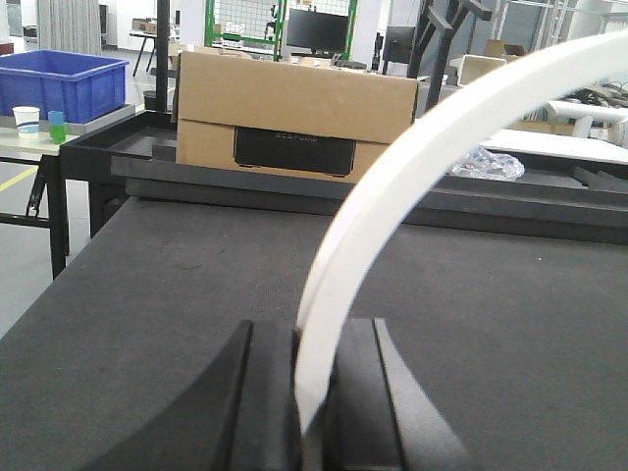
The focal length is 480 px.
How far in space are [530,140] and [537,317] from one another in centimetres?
173.7

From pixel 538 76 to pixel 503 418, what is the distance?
512mm

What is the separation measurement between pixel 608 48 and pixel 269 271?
26.43 inches

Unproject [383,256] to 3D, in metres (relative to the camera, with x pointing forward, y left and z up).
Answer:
(0.837, -0.134, -0.074)

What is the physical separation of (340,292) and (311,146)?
87.2 centimetres

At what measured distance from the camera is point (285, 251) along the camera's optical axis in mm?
813

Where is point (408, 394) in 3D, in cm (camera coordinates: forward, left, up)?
(8.4, -1.8, -3.1)

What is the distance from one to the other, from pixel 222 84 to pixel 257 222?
0.27 meters

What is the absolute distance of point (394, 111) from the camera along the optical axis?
0.94m

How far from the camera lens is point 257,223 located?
0.91m

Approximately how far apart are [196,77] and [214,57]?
0.166 feet

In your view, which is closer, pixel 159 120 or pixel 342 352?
pixel 342 352

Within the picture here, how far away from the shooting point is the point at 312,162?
37.78 inches

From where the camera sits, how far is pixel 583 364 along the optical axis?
2.034ft

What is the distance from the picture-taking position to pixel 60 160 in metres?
1.30

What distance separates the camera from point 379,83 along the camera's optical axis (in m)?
0.92

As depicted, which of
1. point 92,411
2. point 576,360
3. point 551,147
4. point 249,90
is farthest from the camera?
point 551,147

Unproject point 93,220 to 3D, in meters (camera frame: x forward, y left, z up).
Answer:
(1.337, 0.583, -0.018)

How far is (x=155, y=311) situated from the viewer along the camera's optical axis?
61.3cm

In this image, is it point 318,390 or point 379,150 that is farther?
point 379,150

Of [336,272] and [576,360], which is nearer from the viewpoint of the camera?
[336,272]

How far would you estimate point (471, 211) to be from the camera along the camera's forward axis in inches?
38.64

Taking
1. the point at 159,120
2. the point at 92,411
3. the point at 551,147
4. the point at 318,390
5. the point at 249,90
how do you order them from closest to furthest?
the point at 318,390 < the point at 92,411 < the point at 249,90 < the point at 159,120 < the point at 551,147
